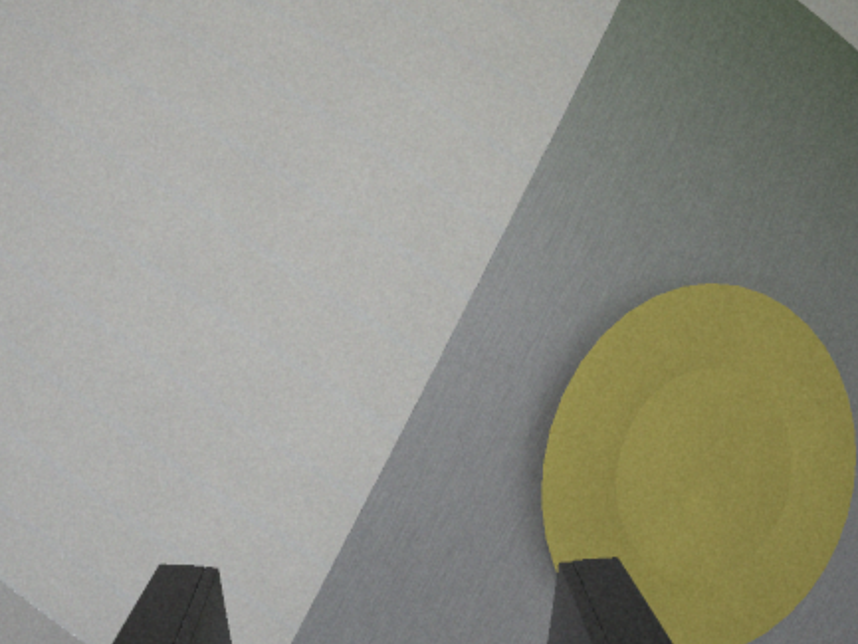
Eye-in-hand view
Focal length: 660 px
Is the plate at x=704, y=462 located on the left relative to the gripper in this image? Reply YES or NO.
NO
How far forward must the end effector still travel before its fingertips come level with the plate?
Looks like 182 mm.
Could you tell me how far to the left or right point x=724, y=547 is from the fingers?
177 mm right, roughly.
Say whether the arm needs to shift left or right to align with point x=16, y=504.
Left!
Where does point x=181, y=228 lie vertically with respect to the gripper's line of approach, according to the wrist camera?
Looks like 53 mm up.
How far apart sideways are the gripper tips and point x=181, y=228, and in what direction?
95 mm left, approximately.
